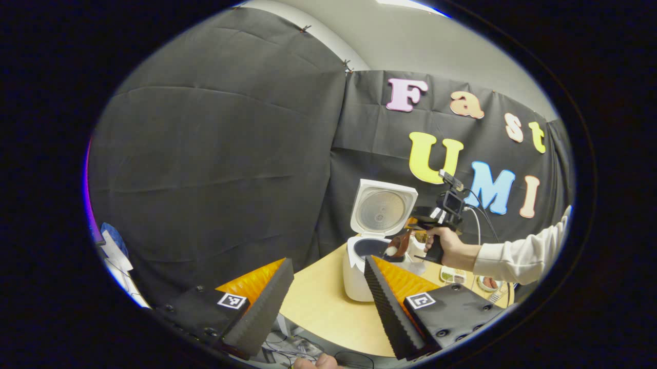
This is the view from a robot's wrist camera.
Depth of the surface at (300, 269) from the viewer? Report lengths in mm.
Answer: Roughly 1185 mm
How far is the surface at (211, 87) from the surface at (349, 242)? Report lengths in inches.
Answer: Roughly 37.8 in
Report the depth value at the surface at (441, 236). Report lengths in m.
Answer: Roughly 0.310 m
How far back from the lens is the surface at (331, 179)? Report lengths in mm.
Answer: Roughly 1273 mm
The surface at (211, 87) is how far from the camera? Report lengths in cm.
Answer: Roughly 41.4 cm
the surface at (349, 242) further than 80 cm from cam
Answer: No
